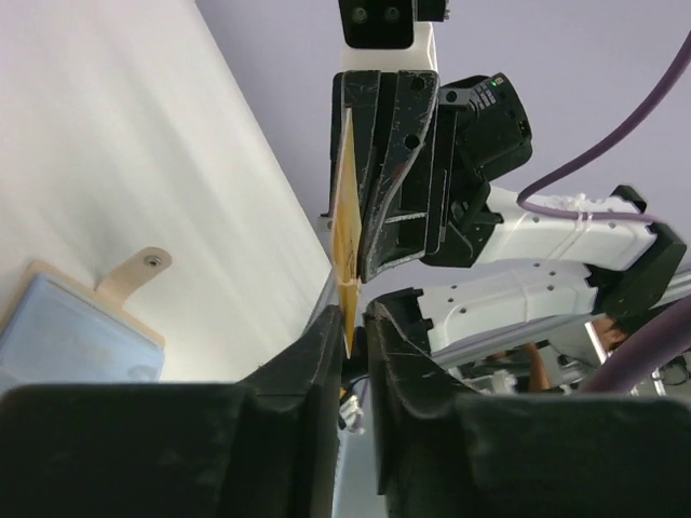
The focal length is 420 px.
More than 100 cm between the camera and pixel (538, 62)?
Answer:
No
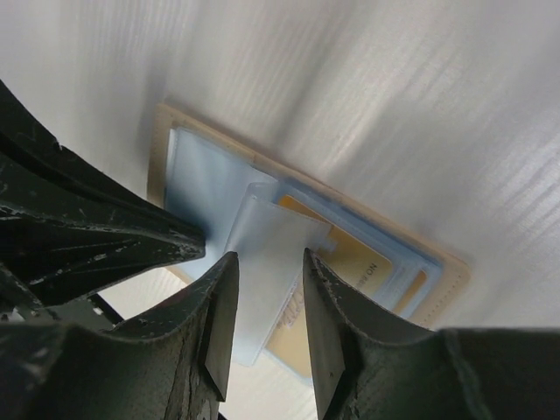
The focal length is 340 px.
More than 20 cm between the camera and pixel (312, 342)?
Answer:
No
